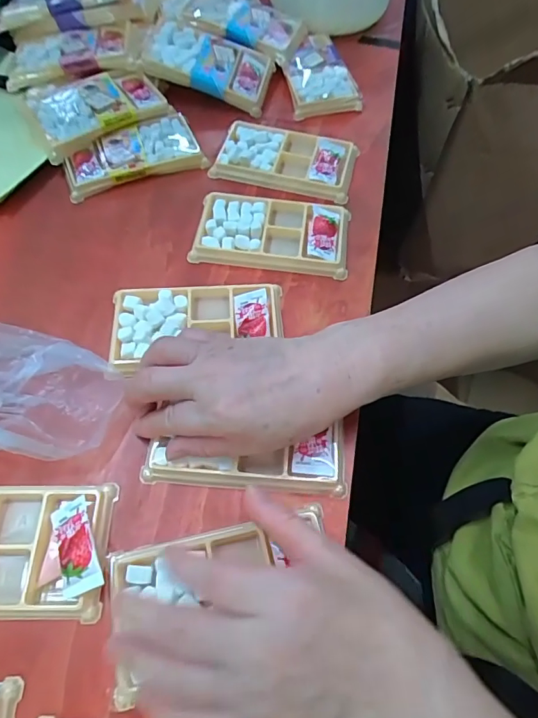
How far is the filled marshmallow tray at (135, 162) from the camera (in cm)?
45.8
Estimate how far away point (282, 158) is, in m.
0.451
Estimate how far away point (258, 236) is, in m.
0.406
